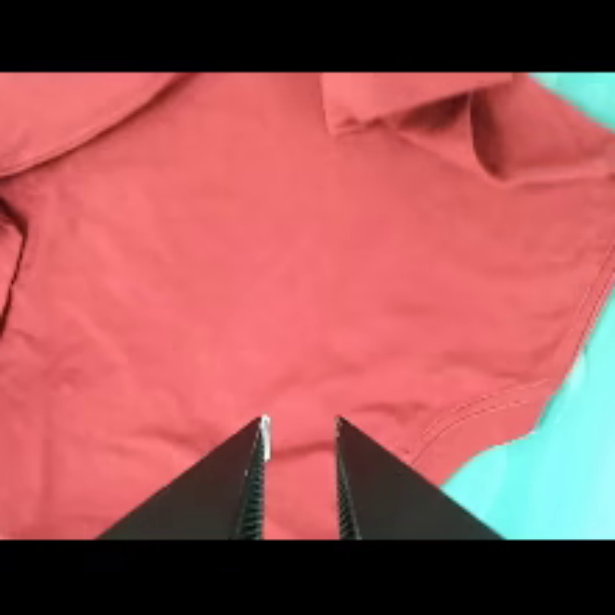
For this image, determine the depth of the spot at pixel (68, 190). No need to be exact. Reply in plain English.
Looking through the camera, the spot at pixel (68, 190) is about 44 centimetres away.
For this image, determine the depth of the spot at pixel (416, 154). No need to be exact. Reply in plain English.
Looking through the camera, the spot at pixel (416, 154) is about 38 centimetres away.
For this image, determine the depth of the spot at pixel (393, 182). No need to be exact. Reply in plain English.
Looking through the camera, the spot at pixel (393, 182) is about 38 centimetres away.
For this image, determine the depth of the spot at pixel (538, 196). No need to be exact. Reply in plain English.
Looking through the camera, the spot at pixel (538, 196) is about 36 centimetres away.
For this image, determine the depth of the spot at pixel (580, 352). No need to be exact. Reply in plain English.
Looking through the camera, the spot at pixel (580, 352) is about 36 centimetres away.
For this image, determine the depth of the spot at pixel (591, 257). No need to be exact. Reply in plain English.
Looking through the camera, the spot at pixel (591, 257) is about 36 centimetres away.
